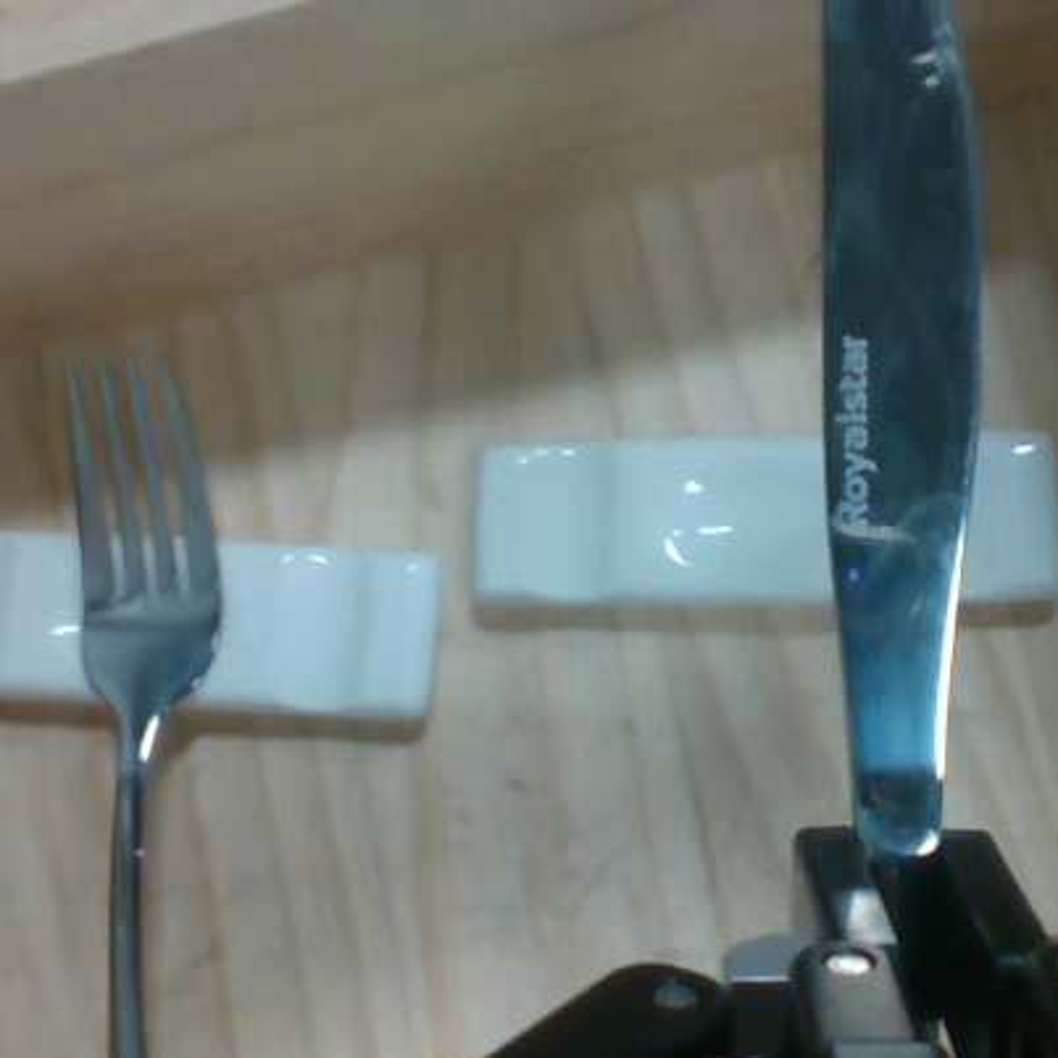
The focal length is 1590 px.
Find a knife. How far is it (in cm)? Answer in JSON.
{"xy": [896, 475], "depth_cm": 17.2}
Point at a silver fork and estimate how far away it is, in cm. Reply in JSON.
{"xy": [135, 580], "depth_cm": 31.7}
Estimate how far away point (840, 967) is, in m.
0.138
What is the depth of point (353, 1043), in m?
0.309
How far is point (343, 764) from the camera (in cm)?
32.0
